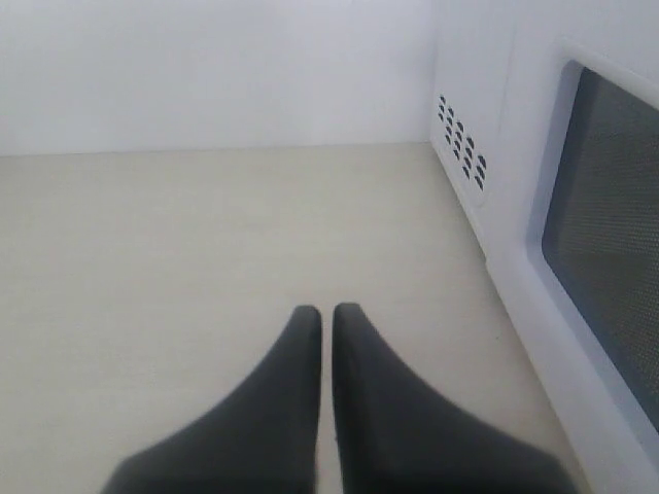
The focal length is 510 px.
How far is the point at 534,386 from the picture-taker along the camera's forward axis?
1.028 feet

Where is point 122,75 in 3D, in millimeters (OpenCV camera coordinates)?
(-234, -170, 583)

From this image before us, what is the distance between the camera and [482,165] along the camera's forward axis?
0.404 metres

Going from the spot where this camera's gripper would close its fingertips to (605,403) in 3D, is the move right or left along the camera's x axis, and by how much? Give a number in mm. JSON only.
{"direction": "right", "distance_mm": 128}

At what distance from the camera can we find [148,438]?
0.916 feet

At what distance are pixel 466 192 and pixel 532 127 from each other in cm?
12.7

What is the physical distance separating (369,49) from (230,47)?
15.5cm

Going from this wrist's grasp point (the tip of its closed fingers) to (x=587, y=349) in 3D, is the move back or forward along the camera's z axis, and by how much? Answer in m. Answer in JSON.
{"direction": "forward", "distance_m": 0.140}

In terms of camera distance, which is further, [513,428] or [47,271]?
[47,271]

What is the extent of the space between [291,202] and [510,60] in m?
0.245

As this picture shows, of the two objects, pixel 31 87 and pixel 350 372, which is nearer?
pixel 350 372

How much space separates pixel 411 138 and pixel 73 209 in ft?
1.268

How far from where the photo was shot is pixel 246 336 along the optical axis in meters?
0.347

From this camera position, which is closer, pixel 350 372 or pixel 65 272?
pixel 350 372

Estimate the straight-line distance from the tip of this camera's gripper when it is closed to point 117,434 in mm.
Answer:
215

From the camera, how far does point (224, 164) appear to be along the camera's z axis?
1.950 ft

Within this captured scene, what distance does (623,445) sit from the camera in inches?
8.84

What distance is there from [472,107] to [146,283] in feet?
0.994

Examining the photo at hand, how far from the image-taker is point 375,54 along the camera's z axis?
0.573 metres

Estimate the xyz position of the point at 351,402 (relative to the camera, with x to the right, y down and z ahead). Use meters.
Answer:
(0.004, 0.028, 0.079)

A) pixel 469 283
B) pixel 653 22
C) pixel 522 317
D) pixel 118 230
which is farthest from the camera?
pixel 118 230

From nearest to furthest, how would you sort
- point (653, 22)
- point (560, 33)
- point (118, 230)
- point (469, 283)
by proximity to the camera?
point (653, 22)
point (560, 33)
point (469, 283)
point (118, 230)

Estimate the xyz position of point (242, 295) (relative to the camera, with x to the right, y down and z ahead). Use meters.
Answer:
(-0.064, 0.054, 0.383)

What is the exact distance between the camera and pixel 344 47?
56.9 centimetres

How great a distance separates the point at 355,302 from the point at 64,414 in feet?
0.652

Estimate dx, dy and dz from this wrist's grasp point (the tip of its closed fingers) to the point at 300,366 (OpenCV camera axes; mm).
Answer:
(-6, -8, -34)

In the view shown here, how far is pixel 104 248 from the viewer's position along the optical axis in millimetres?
436
